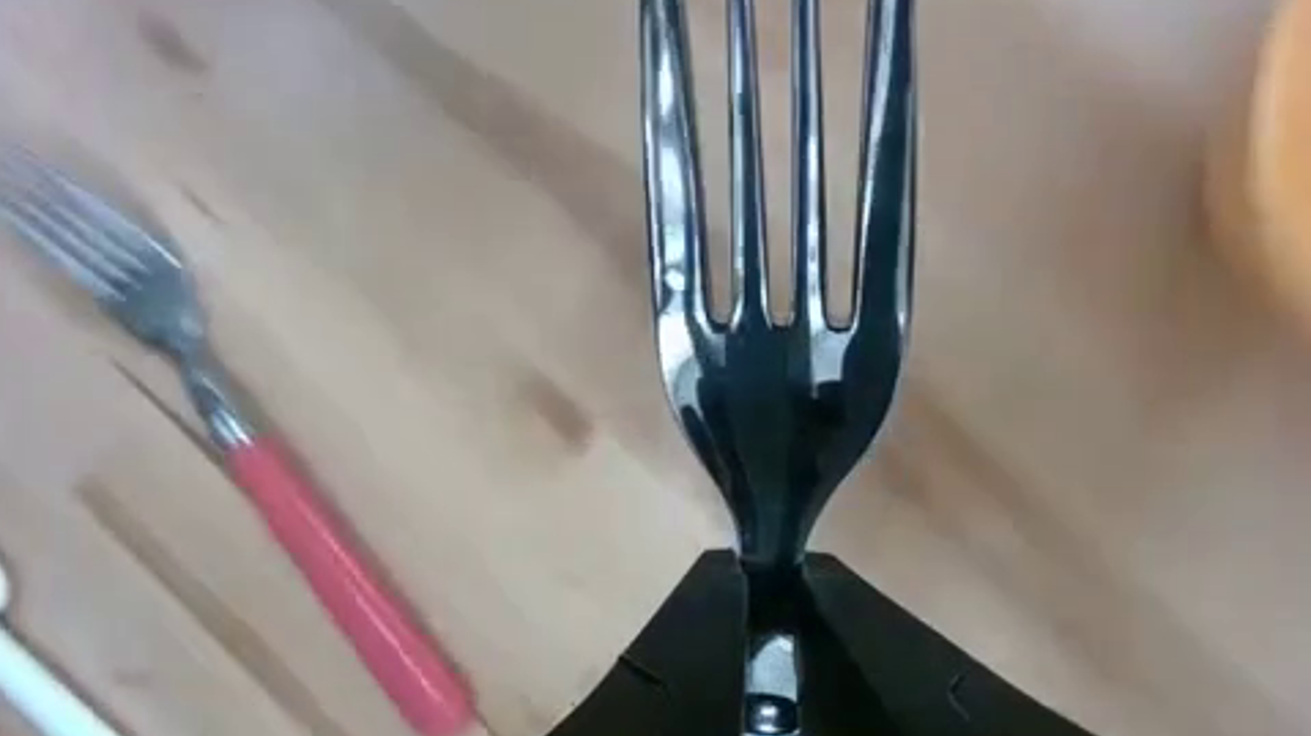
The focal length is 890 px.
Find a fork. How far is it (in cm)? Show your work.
Location: (113, 258)
Edge pixels: (18, 148), (473, 710)
Size in the image = √((473 - 18)² + (710 - 148)²) = 723 px
Actual size ≈ 20.6 cm
Depth = focal length · actual size / size in the image = 890 · 20.6 / 723 = 25.4 cm
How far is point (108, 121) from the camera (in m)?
0.242
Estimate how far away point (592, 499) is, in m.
0.222
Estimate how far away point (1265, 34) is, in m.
0.171
